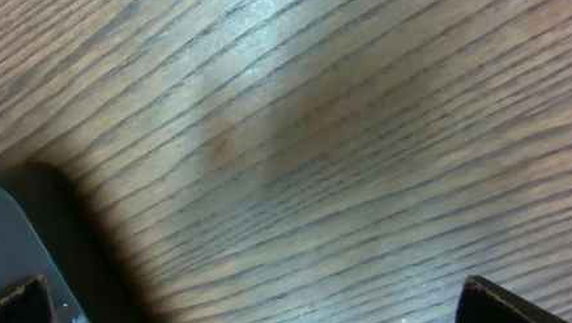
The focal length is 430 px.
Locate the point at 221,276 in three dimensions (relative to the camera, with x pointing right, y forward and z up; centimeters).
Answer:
(-3.1, 20.4, -5.5)

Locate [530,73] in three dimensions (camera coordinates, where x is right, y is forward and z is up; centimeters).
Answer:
(9.6, 17.3, 3.5)

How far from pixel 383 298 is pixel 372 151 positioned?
7.1 cm

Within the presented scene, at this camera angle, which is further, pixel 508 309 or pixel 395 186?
pixel 395 186

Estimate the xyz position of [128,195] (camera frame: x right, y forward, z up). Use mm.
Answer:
(-74, 195, -16)

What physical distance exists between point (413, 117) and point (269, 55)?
0.212ft

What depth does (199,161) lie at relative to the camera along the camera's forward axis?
0.618 feet

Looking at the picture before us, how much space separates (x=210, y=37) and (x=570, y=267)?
7.24 inches

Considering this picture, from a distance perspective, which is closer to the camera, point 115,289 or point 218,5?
point 218,5

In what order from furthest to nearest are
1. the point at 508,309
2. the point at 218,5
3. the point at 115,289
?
the point at 115,289 > the point at 218,5 > the point at 508,309

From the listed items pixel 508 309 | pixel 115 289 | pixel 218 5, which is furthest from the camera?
pixel 115 289

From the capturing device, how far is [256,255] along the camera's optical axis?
200 millimetres

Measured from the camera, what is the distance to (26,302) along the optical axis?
3.27 inches

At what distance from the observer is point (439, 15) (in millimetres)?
168

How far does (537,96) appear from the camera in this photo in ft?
0.576

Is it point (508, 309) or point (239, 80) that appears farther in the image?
point (239, 80)

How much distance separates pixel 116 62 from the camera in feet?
0.581

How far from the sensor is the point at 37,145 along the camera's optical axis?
189 millimetres

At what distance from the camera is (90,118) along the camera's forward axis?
0.185 meters

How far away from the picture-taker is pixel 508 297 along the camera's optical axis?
0.084 metres

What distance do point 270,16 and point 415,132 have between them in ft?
0.253

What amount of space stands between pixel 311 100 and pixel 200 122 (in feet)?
0.161

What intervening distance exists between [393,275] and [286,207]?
0.192 ft
